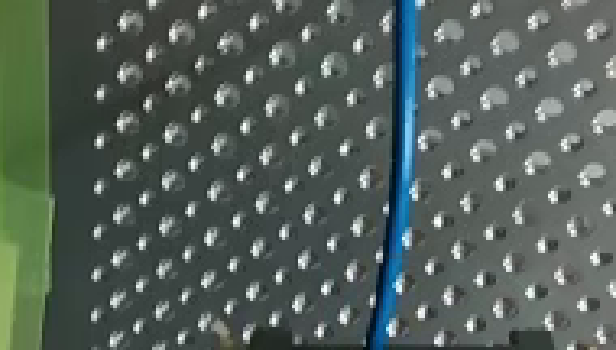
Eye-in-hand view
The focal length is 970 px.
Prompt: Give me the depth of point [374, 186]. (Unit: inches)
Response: 14.6 inches.

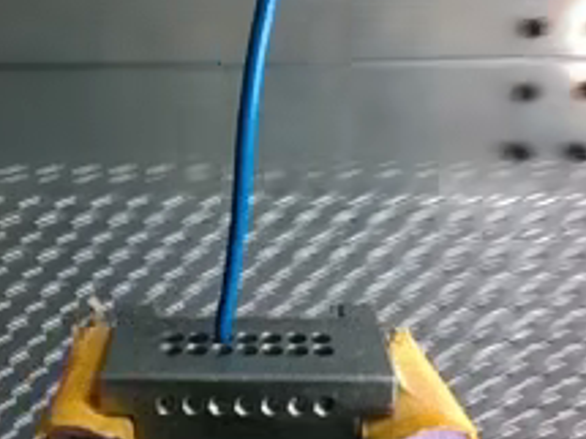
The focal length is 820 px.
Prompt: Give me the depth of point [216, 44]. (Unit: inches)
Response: 16.4 inches.

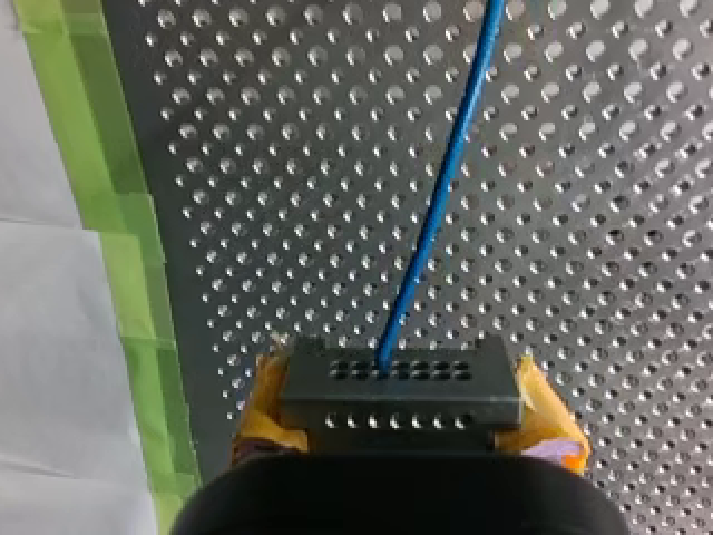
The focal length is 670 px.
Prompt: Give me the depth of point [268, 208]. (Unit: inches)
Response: 15.9 inches.

